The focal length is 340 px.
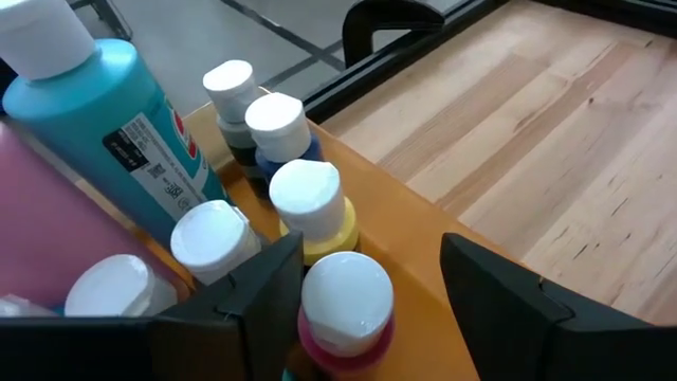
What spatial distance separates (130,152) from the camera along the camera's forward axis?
0.132m

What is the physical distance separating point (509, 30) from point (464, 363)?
322 millimetres

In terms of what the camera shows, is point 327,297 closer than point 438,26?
Yes

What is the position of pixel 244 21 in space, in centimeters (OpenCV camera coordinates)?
(-63.5, -113.8, 226.1)

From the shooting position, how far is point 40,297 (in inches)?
4.88

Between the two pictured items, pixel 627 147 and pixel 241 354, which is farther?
pixel 627 147

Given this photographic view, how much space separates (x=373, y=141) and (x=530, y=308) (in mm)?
223

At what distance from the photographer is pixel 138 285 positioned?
0.108 meters

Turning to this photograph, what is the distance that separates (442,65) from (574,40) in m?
0.127

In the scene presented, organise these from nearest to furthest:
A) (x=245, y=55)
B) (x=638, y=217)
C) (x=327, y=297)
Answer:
(x=327, y=297) → (x=638, y=217) → (x=245, y=55)

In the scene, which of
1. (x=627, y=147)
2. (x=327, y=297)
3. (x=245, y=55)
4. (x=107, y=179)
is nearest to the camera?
(x=327, y=297)

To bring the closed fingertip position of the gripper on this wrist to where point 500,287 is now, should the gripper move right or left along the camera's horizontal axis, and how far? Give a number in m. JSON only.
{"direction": "right", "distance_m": 0.023}

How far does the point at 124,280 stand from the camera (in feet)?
0.358

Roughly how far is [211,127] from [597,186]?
260 millimetres

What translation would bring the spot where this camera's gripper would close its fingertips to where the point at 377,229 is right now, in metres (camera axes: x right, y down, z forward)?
(0.013, 0.004, 0.111)

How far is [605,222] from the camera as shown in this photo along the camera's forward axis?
0.209 metres

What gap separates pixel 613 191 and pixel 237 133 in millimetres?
238

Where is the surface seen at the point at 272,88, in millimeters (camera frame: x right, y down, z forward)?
(-351, -540, 1764)

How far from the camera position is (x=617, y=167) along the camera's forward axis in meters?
0.232

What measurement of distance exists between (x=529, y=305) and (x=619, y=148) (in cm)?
24.7

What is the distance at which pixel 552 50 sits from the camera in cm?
31.6

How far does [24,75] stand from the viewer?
0.112 meters

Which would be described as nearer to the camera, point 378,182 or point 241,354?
point 241,354

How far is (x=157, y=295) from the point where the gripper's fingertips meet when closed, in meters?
0.071

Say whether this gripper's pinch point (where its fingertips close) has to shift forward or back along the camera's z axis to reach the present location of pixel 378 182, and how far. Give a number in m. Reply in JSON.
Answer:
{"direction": "forward", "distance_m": 0.069}

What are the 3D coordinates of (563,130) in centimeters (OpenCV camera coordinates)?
(16.9, -4.7, 25.7)

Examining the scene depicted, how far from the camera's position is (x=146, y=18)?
250.3cm
